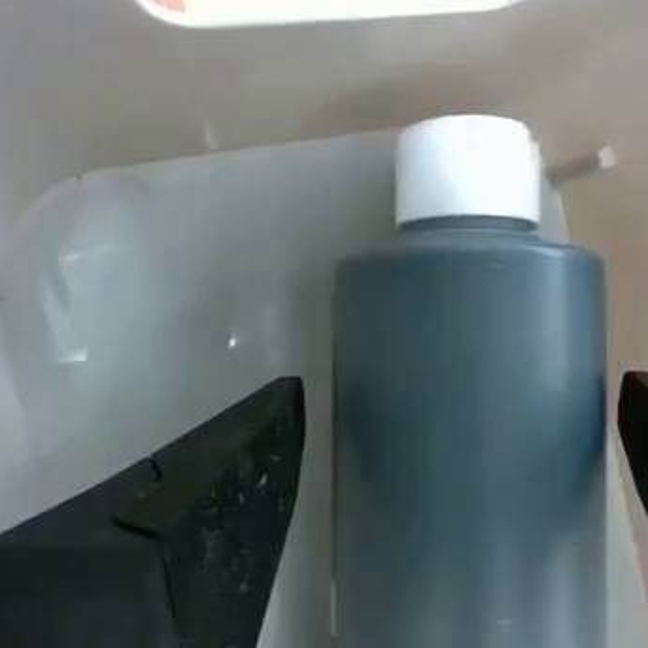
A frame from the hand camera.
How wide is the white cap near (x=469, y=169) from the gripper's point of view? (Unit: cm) About 1.5cm across.
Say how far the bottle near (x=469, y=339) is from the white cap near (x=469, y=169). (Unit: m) approx 0.025m
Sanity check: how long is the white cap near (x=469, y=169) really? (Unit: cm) Probably 2.2cm.
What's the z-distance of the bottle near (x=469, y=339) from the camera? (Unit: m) The camera is 0.084m from the bottle near (x=469, y=339).
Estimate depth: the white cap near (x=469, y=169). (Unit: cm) Estimated at 9.0cm.
